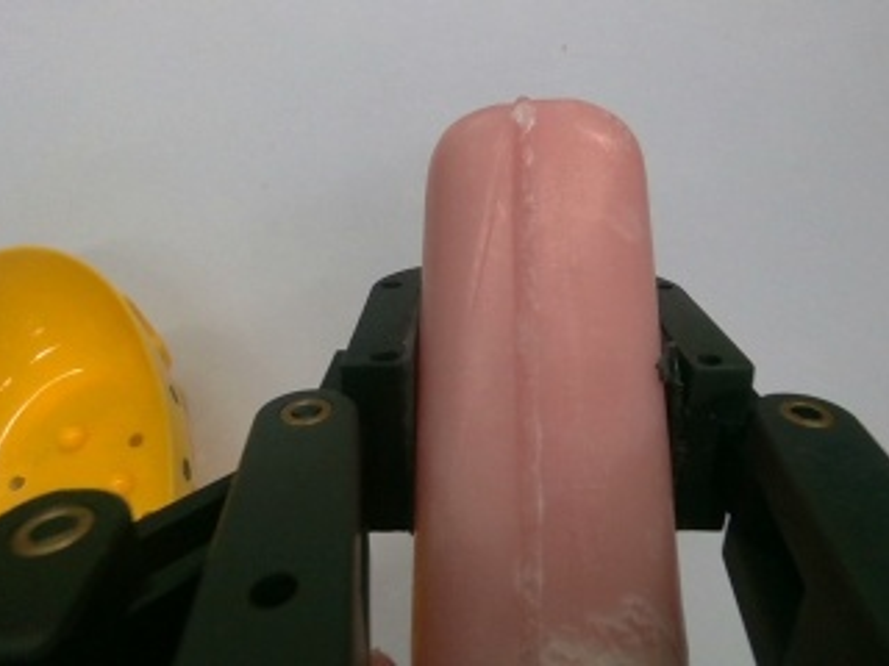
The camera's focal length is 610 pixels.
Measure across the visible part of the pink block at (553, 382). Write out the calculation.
Physical size ≈ 3.2 cm
Opposite edges: (420, 382), (659, 382)
Apparent size = 659 - 420 = 239 px
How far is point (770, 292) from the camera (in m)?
0.26
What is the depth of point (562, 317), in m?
0.08
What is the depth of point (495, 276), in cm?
8.2
